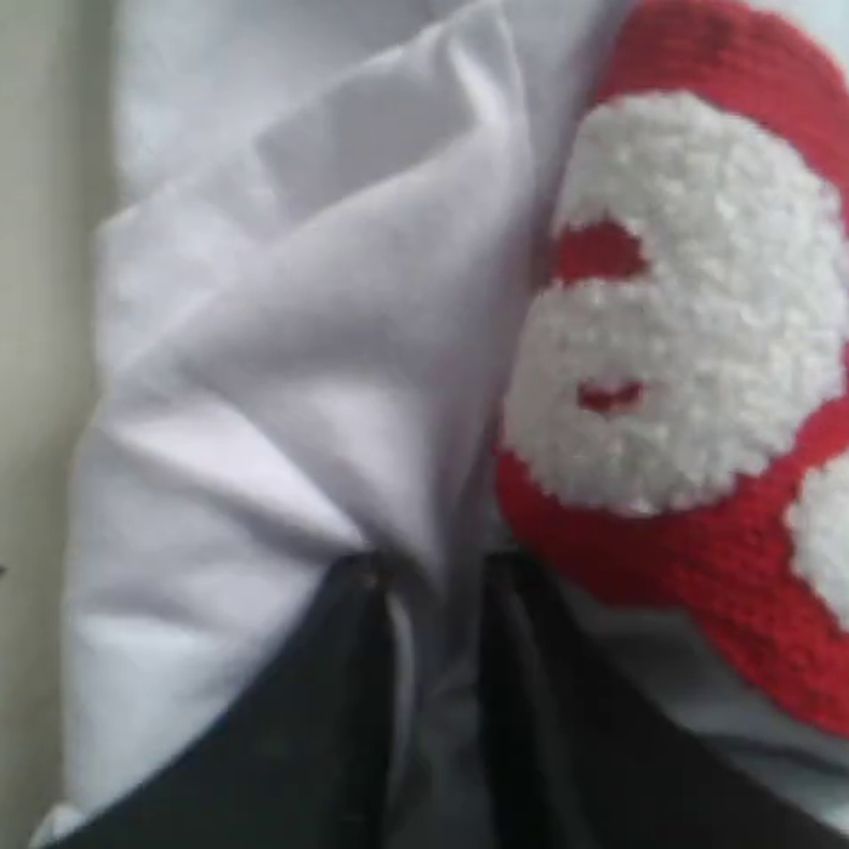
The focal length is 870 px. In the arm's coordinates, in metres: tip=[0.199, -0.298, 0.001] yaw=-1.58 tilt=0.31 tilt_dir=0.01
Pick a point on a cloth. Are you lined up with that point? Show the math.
Cloth: pixel (326, 253)
Spot straight below the gripper: (435, 620)
Gap right in the image ~ -0.014 m
Gap up in the image ~ 0.050 m
Image right, in the arm's axes = (cos(yaw), sin(yaw)) = (cos(-1.58), sin(-1.58)) = (-0.009, -1.000)
Image up, in the arm's axes = (-sin(yaw), cos(yaw)) = (1.000, -0.009)
Move = gap right * image right + gap up * image up = -0.014 * (-0.009, -1.000) + 0.050 * (1.000, -0.009) = (0.050, 0.014) m
New position = tip + move = (0.199, -0.298) + (0.050, 0.014) = (0.249, -0.284) m
Distance to move = sqrt(0.050**2 + 0.014**2) = 0.052 m
Lined up (within 0.02 m)? 0.052 >= 0.02, so no
